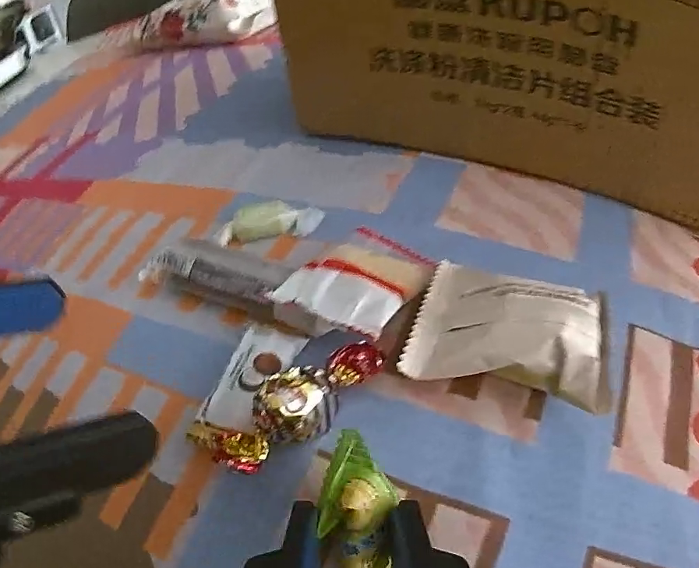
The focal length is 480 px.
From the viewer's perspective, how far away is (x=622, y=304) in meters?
0.17

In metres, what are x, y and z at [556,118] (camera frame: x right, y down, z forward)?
(0.091, -0.078, 0.195)

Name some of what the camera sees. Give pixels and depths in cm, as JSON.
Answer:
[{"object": "beige packet", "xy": [512, 340], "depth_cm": 13.3}, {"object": "white bar", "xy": [243, 375], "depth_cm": 15.1}, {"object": "pale green candy", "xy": [266, 220], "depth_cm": 21.2}]

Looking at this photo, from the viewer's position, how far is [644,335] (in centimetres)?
15.5

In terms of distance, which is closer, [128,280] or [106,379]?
[106,379]

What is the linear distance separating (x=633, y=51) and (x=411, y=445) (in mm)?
174

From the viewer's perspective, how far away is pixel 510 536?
11.5 cm

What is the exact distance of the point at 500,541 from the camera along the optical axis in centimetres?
11.5

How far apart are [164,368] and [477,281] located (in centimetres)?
12.0

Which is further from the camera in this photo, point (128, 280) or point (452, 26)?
point (128, 280)

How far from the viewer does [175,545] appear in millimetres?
125

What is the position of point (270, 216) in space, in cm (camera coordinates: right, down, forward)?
(-3.5, -3.1, 21.3)

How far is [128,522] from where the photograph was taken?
5.19 inches

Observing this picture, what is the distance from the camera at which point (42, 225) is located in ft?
0.89

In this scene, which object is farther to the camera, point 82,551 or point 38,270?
point 38,270

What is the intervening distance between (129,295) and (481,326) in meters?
0.15

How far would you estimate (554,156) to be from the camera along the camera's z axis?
0.21 meters
